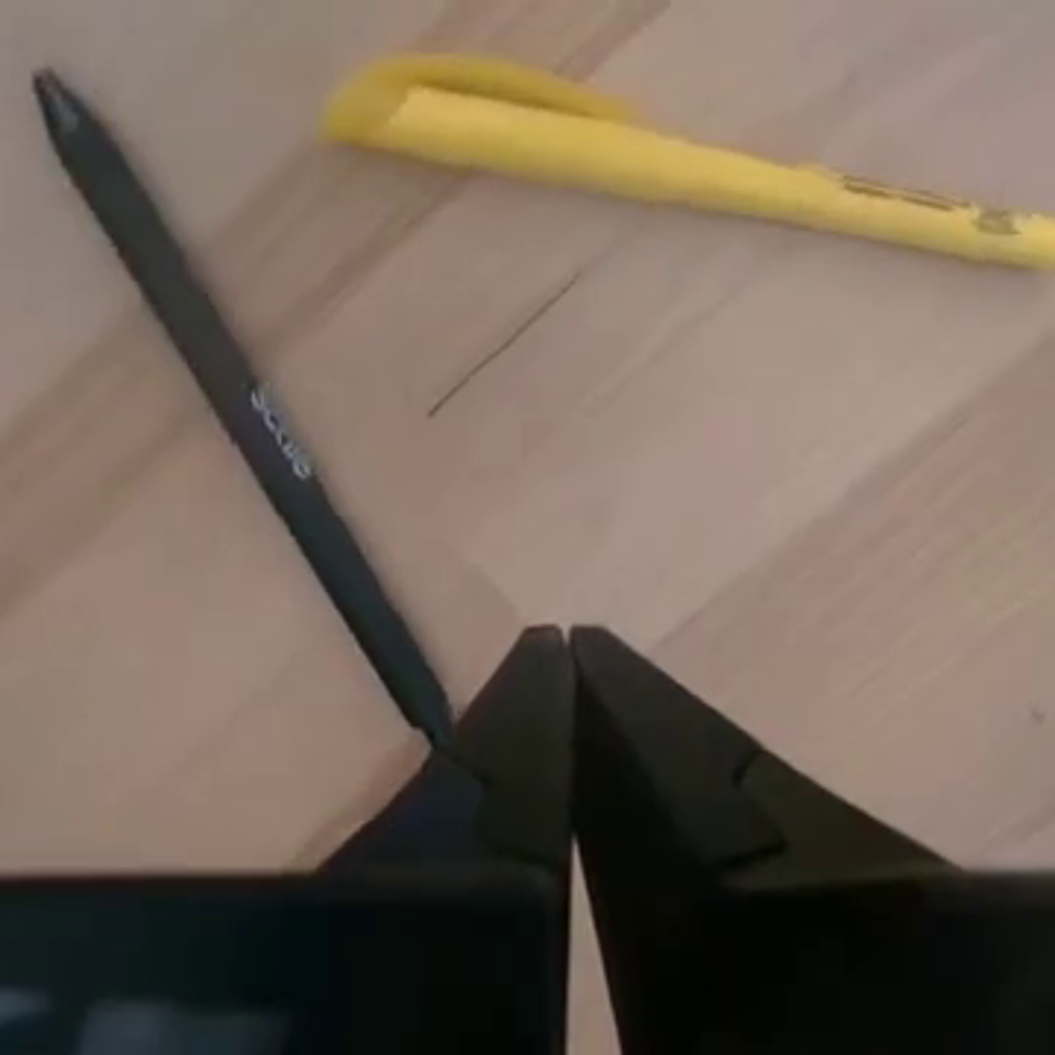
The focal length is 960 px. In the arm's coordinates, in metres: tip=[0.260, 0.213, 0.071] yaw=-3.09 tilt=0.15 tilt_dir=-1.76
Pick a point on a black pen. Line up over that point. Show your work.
Black pen: pixel (235, 397)
Spot straight below the gripper: (517, 566)
Error right in the picture ≈ -0.046 m
Error up in the picture ≈ 0.028 m
Picture right, in the arm's axes = (cos(yaw), sin(yaw)) = (cos(-3.09), sin(-3.09)) = (-0.999, -0.052)
Picture up, in the arm's axes = (-sin(yaw), cos(yaw)) = (0.052, -0.999)
Move = error right × picture right + error up × picture up = -0.046 × (-0.999, -0.052) + 0.028 × (0.052, -0.999) = (0.047, -0.026) m
Goal = tip + move = (0.260, 0.213) + (0.047, -0.026) = (0.307, 0.187) m
Length of the move = √(0.047² + (-0.026)²) = 0.054 m
Lined up to begin with (within 0.02 m)? 0.054 ≥ 0.02, so no
